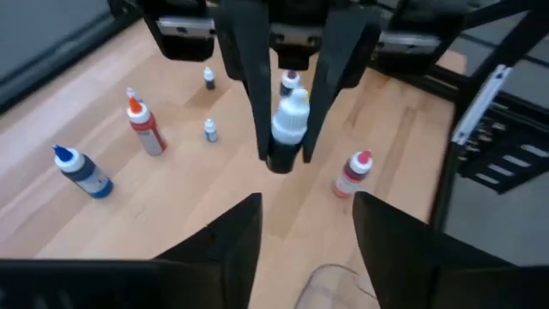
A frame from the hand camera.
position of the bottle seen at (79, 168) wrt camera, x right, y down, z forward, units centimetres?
(-25.1, 1.4, 34.9)
